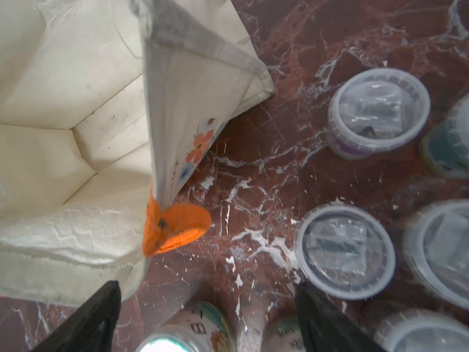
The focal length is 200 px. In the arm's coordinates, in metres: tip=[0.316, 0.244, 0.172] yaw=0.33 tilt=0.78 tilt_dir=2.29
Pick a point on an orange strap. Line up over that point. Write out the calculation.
Orange strap: at (176, 226)
Going straight down, the gripper lands at: (254, 254)
Gap right in the picture ≈ -0.024 m
Gap up in the picture ≈ 0.027 m
Picture right, in the arm's axes = (cos(yaw), sin(yaw)) = (cos(0.33), sin(0.33)) = (0.946, 0.324)
Picture up, in the arm's axes = (-sin(yaw), cos(yaw)) = (-0.324, 0.946)
Move = gap right × picture right + gap up × picture up = -0.024 × (0.946, 0.324) + 0.027 × (-0.324, 0.946) = (-0.031, 0.018) m
Target = tip + move = (0.316, 0.244) + (-0.031, 0.018) = (0.285, 0.262) m
Distance to move = √((-0.031)² + 0.018²) = 0.036 m
Lined up already (within 0.02 m)? 0.036 ≥ 0.02, so no
